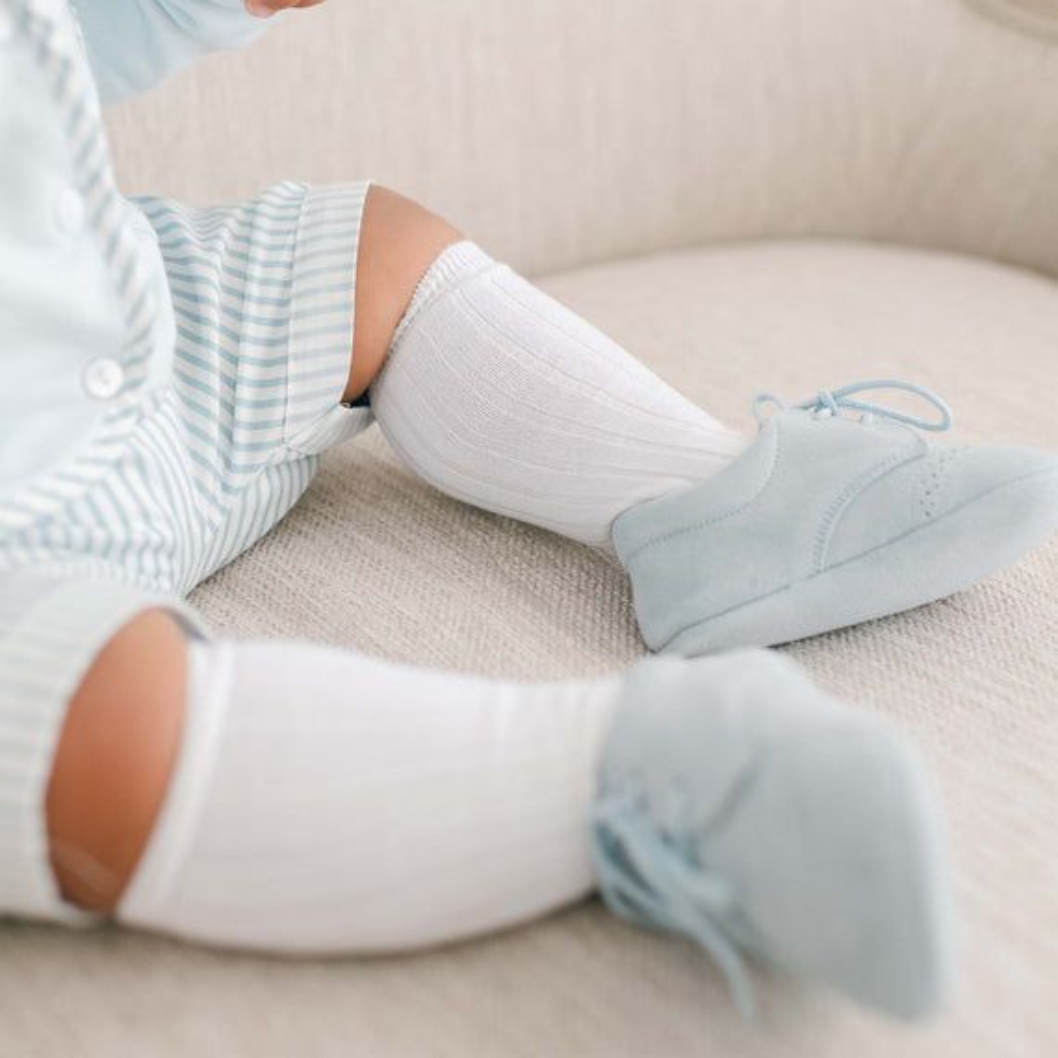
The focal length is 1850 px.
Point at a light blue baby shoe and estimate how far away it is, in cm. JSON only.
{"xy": [774, 832], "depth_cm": 45.2}
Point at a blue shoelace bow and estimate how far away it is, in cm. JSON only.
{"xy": [669, 891], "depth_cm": 46.3}
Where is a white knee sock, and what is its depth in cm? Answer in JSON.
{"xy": [366, 802], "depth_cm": 47.0}
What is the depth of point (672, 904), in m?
0.46
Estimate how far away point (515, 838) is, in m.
0.47
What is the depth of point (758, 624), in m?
0.59
